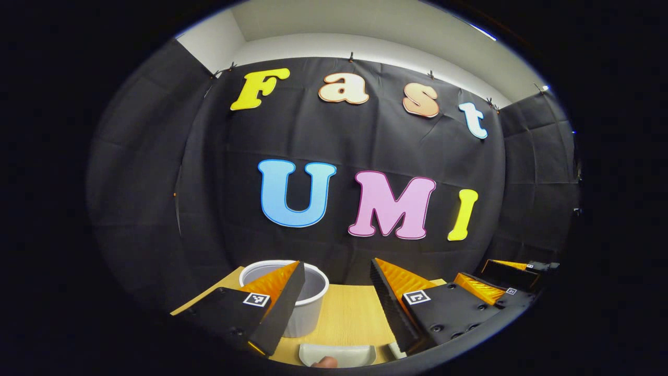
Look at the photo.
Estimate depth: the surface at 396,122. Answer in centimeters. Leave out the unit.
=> 55.5
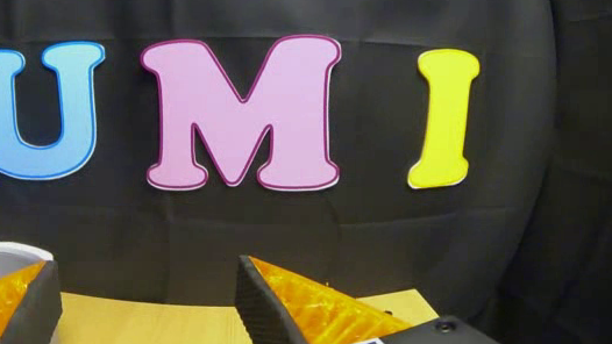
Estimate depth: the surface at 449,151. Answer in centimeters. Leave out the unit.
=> 75.0
